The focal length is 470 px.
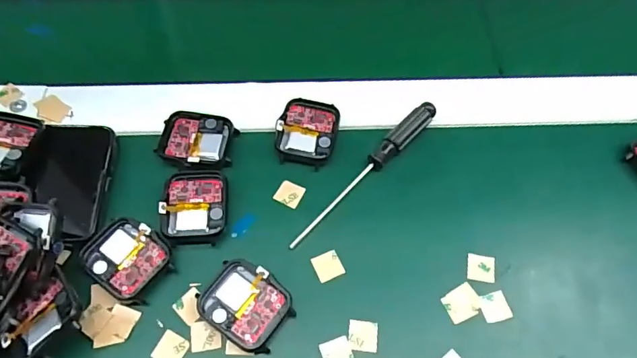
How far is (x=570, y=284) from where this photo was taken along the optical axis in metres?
0.27

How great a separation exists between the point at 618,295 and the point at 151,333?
10.23 inches

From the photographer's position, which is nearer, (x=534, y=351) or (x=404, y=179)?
(x=534, y=351)

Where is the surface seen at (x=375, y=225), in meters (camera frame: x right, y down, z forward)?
(0.034, 0.028, 0.280)

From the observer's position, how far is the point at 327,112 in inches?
12.13

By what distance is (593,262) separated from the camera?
276mm

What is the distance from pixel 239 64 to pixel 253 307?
72.2 centimetres

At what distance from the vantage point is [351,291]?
0.856 ft

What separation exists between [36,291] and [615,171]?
345mm

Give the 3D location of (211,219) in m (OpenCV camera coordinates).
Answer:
(-0.062, 0.023, 0.270)

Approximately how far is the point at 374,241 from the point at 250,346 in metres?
0.09

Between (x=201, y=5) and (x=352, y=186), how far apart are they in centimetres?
64.8

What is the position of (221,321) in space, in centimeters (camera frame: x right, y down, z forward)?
(-5.0, 7.4, 24.2)

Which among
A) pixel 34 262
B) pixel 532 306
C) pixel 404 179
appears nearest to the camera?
pixel 34 262

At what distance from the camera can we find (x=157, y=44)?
0.79m

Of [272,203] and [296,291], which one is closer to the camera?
[296,291]

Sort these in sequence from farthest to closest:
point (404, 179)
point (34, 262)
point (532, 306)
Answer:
point (404, 179) → point (532, 306) → point (34, 262)

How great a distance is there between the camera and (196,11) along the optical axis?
814 mm

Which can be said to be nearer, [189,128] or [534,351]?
[534,351]

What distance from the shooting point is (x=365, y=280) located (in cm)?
26.4

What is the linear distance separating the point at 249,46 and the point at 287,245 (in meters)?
0.69

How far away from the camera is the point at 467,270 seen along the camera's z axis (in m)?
0.27

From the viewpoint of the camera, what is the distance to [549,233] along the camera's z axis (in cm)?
28.4
